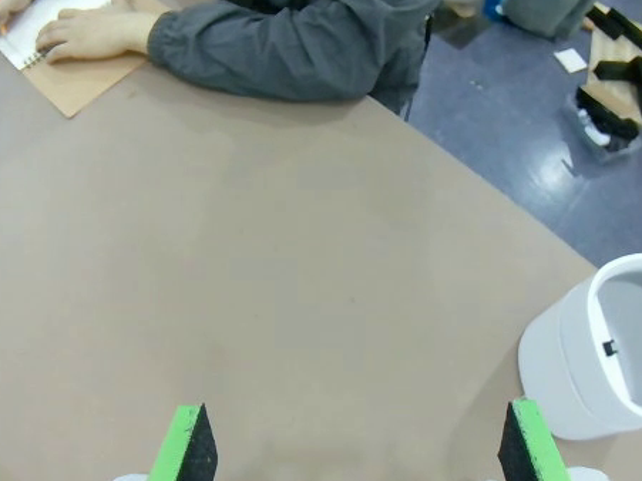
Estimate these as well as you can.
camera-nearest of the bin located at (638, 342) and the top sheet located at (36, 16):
The bin.
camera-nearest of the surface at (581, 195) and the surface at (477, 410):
The surface at (477, 410).
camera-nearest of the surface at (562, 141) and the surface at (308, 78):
The surface at (308, 78).
